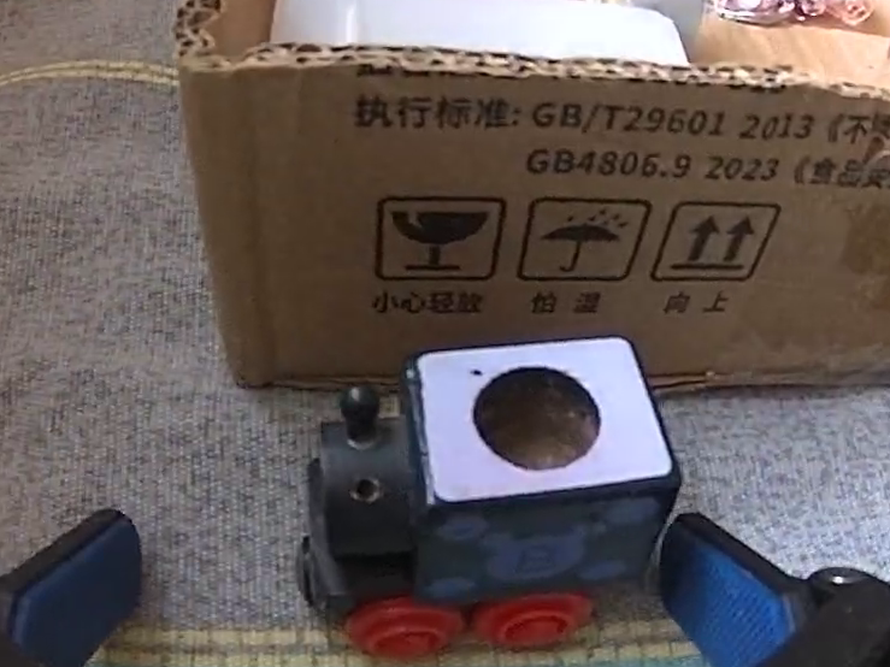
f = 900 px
Question: Is a leftward sweep from the image centre the one that risks meeting the cardboard box at (762, 217)?
[A] yes
[B] no
Answer: [B] no

Question: Is the cardboard box at (762, 217) closer to the image's right edge than to its left edge?
[A] no
[B] yes
Answer: [B] yes

